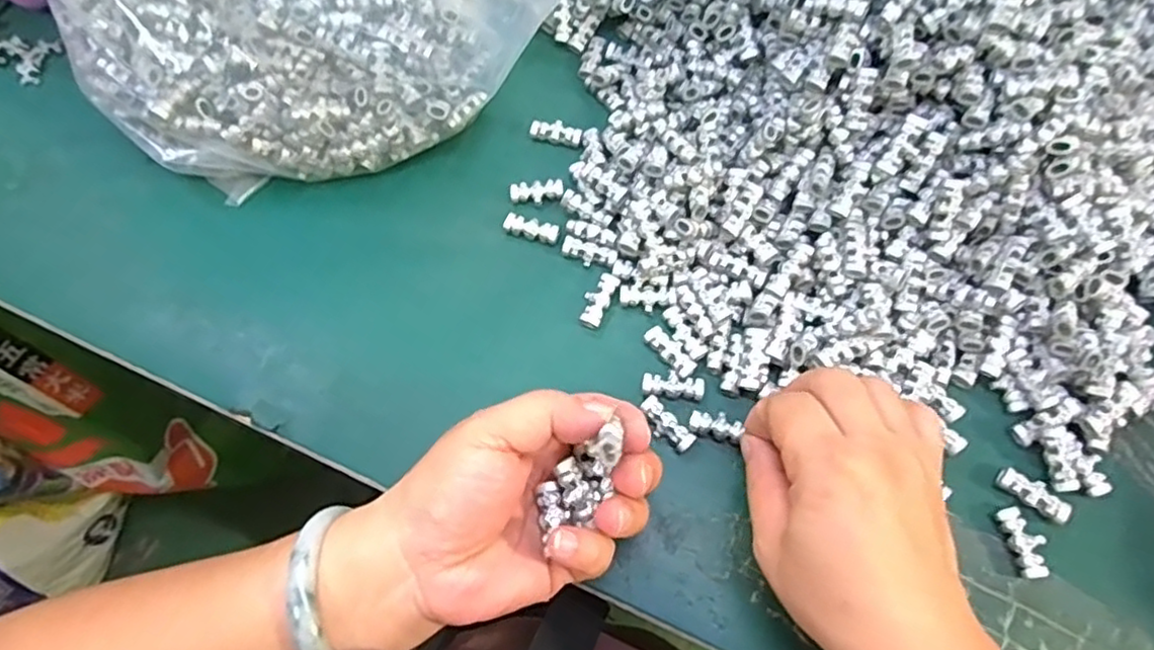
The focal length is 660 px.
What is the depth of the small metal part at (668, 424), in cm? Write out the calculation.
Edge pixels: (641, 402), (689, 449)
Physical span ≈ 3.2 cm
Apparent span = √((689 − 641)² + (449 − 402)²) = 67 px
Depth = focal length × physical span / apparent span = 660 × 3.2 / 67 = 31.5 cm
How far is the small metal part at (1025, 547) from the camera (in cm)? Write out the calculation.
Edge pixels: (1009, 506), (1043, 578)
Physical span ≈ 3.5 cm
Apparent span = √((1043 − 1009)² + (578 − 506)²) = 80 px
Depth = focal length × physical span / apparent span = 660 × 3.5 / 80 = 28.9 cm
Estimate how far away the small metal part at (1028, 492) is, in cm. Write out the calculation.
Edge pixels: (999, 471), (1070, 517)
Physical span ≈ 3.8 cm
Apparent span = √((1070 − 999)² + (517 − 471)²) = 85 px
Depth = focal length × physical span / apparent span = 660 × 3.8 / 85 = 29.5 cm
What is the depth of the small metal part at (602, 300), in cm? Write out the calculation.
Edge pixels: (610, 274), (585, 326)
Physical span ≈ 3.0 cm
Apparent span = √((610 − 585)² + (326 − 274)²) = 58 px
Depth = focal length × physical span / apparent span = 660 × 3.0 / 58 = 34.1 cm
